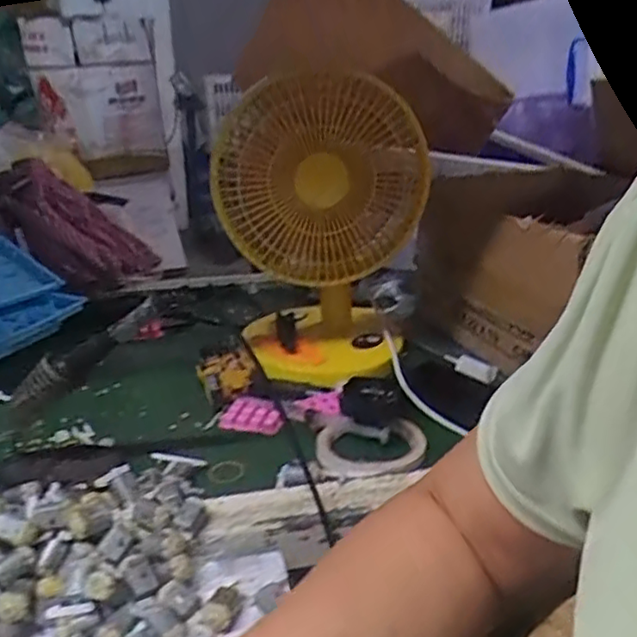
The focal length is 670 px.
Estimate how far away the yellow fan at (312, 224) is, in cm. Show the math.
Edge pixels: (322, 72), (322, 387)
Actual size ~ 34.7 cm
Size in the image = 387 - 72 = 315 px
Distance from the camera = focal length * actual size / size in the image = 670 * 34.7 / 315 = 73.8 cm
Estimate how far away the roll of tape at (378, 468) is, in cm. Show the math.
Edge pixels: (315, 447), (427, 447)
Actual size ~ 10.1 cm
Size in the image = 427 - 315 = 112 px
Distance from the camera = focal length * actual size / size in the image = 670 * 10.1 / 112 = 60.4 cm
